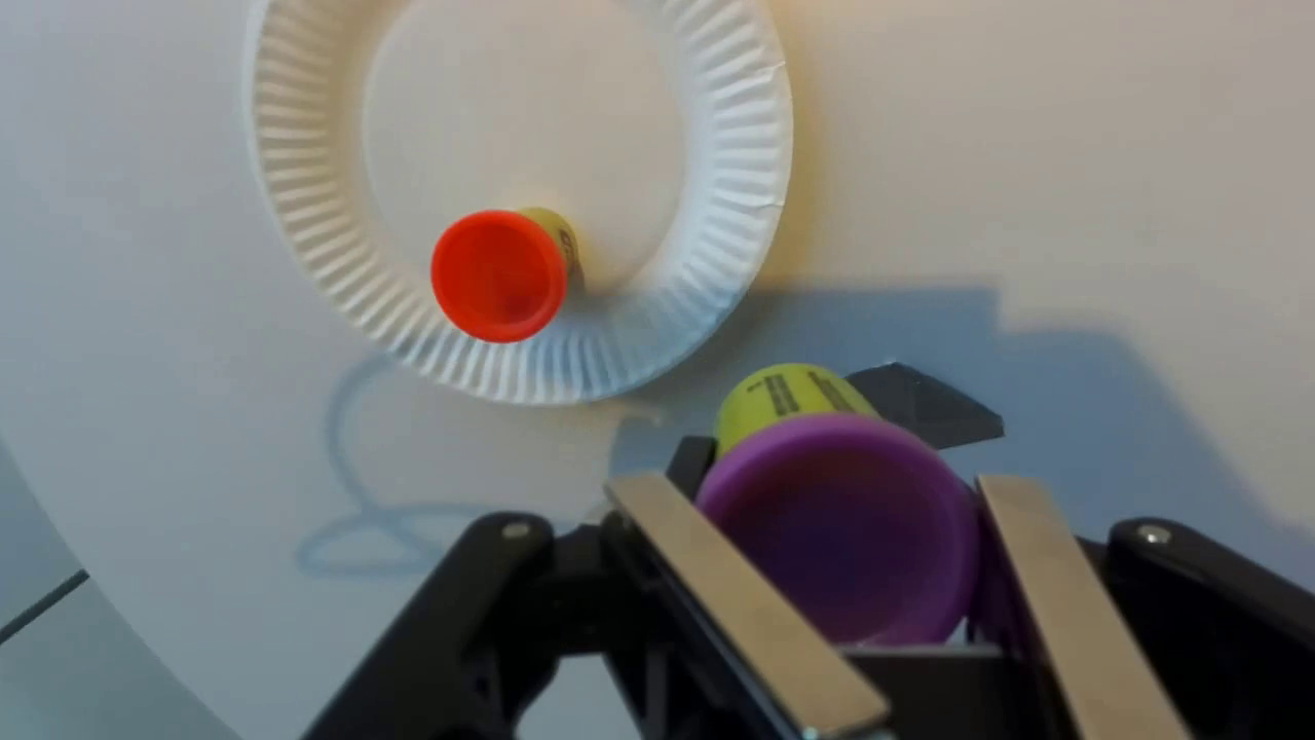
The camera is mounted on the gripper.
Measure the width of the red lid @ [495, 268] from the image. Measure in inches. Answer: Approximately 2.0 inches.
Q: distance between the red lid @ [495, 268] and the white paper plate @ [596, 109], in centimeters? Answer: I get 7.9 centimeters.
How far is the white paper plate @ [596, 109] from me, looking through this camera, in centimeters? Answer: Around 30.4 centimeters.
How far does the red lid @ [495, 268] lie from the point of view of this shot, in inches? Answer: 11.2 inches, roughly.
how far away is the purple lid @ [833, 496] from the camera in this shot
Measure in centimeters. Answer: That's 12.7 centimeters.
